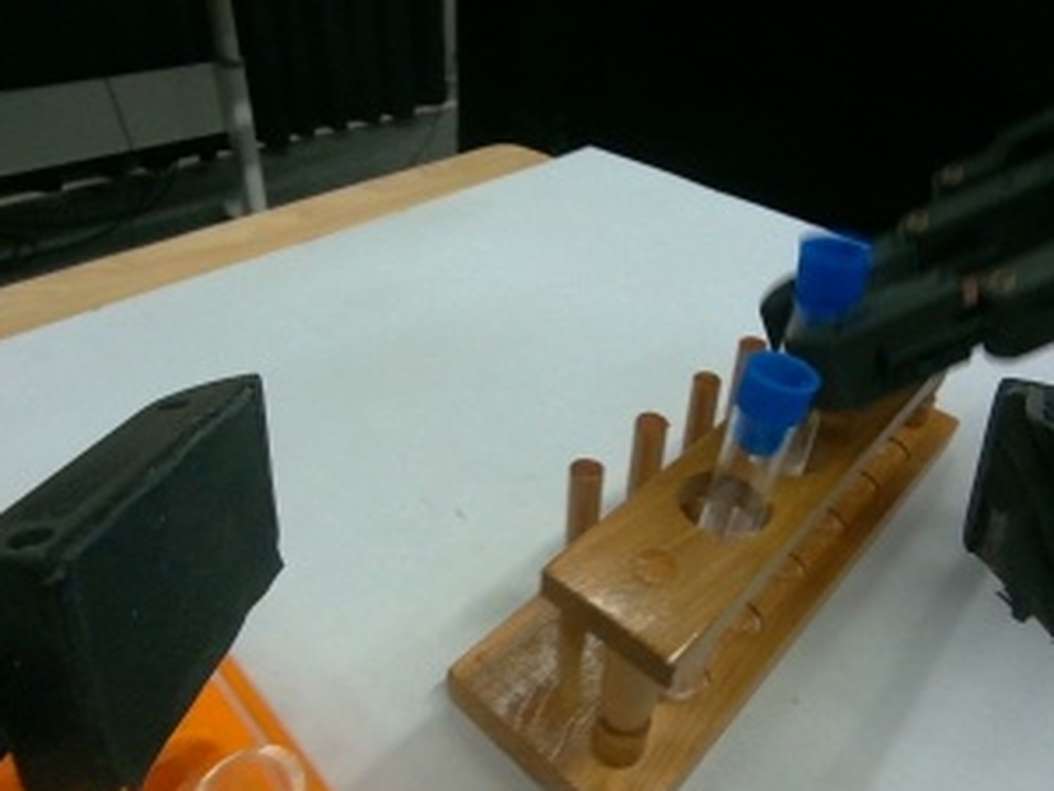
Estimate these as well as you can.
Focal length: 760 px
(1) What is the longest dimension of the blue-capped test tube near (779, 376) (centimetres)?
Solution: 4.4
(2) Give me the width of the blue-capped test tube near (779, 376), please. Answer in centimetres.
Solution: 1.3
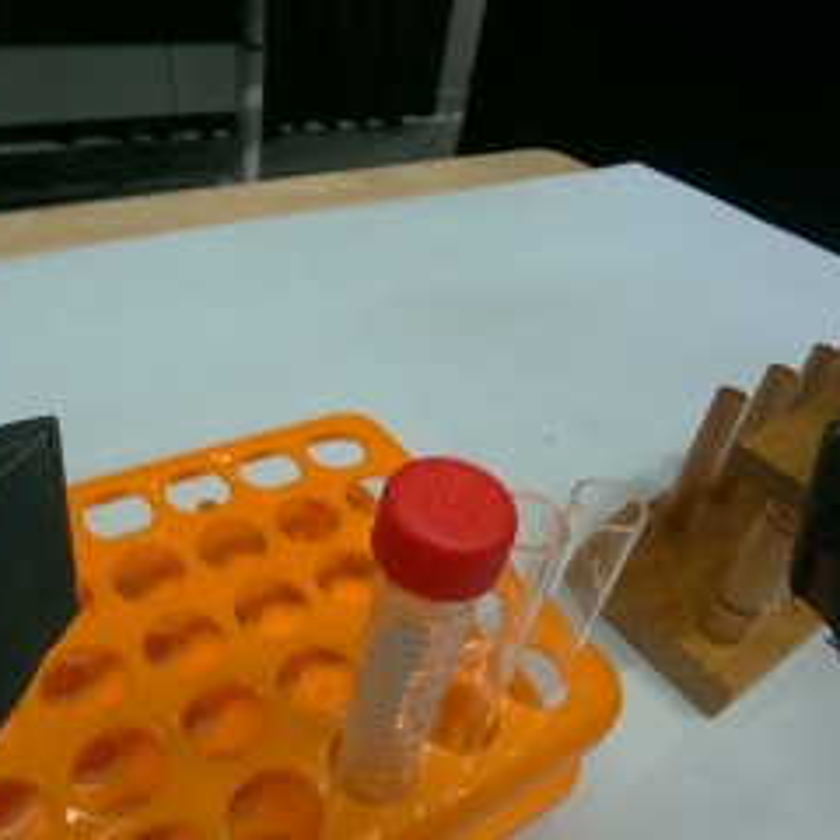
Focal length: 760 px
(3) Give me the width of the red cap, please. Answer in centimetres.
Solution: 1.9
